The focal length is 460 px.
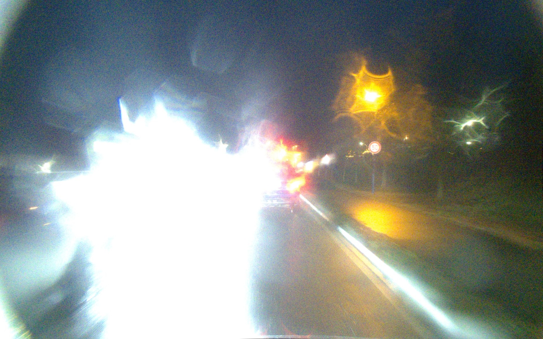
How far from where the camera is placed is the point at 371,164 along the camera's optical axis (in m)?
23.8

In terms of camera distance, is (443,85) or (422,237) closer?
(422,237)

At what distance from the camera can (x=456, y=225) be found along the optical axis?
11.6m

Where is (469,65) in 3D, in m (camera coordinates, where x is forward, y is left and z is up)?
(19.47, -8.25, 4.12)

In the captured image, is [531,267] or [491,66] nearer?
[531,267]

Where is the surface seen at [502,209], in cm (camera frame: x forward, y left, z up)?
(1617, -803, -145)

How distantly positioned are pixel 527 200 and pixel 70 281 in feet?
53.6

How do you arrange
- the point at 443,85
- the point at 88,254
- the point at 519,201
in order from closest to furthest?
the point at 88,254, the point at 519,201, the point at 443,85

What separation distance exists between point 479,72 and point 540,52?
4.40 meters

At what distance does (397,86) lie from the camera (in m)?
23.1

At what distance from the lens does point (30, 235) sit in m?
4.09

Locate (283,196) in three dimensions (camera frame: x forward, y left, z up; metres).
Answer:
(13.77, -0.22, -0.86)

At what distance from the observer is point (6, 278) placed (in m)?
3.69

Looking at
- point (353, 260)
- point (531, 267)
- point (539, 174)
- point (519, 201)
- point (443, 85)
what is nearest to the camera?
point (531, 267)

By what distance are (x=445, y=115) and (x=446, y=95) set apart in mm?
2138

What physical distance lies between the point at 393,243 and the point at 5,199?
20.9 ft

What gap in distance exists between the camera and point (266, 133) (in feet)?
45.2

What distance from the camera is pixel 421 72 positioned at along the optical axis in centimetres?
1999

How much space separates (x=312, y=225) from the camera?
12.0 meters

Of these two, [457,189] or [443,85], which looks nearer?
[443,85]

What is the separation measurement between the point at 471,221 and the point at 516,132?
14.1 m

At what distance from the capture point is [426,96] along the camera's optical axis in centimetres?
2182

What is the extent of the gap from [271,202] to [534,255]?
24.6 ft
